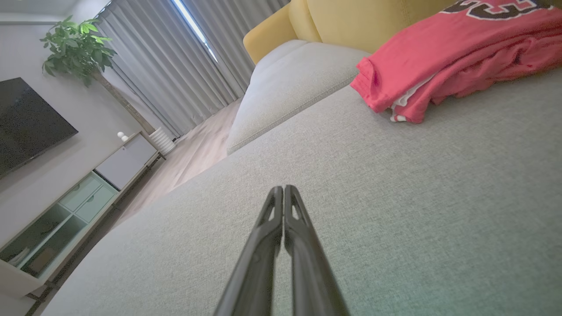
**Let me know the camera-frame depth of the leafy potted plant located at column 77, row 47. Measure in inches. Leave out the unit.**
94

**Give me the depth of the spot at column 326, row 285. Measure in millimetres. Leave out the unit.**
58

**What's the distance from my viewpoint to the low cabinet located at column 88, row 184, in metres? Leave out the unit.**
1.93

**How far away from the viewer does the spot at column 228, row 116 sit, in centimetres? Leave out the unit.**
293

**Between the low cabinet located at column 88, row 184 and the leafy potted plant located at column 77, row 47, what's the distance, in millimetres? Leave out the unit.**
1755

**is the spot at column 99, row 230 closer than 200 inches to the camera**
yes

